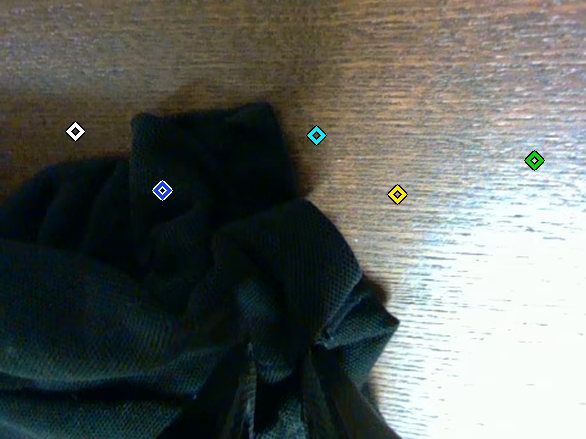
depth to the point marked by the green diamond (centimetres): 9
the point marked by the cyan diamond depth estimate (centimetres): 10
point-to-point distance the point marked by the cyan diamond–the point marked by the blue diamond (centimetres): 4
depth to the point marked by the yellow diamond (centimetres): 10
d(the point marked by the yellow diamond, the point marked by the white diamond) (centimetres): 9
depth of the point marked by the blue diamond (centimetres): 10
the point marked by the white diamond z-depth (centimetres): 11
